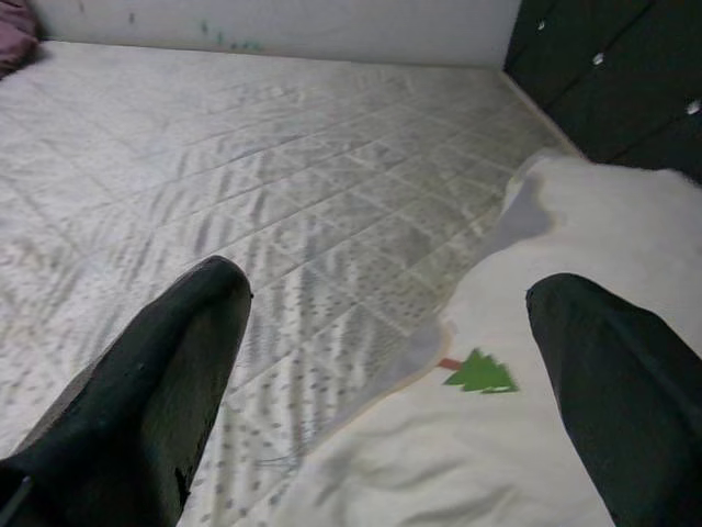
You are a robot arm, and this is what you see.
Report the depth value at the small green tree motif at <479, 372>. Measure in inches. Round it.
~13 inches
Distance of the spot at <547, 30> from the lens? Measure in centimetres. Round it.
~102 centimetres
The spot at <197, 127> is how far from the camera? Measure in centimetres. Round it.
~85 centimetres
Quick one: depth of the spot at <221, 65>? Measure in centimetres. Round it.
~110 centimetres
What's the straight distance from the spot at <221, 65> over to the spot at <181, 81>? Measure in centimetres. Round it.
~14 centimetres
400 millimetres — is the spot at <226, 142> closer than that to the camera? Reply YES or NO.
NO
